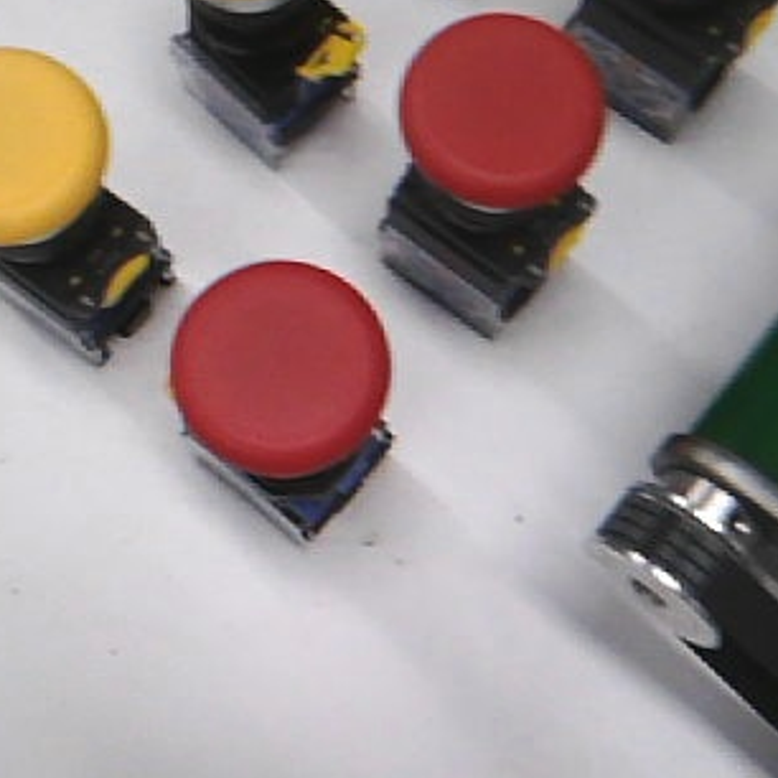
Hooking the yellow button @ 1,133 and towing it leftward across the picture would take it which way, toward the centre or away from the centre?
Away from the centre.
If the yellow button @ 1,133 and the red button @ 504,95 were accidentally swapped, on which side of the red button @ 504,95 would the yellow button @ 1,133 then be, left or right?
Right.
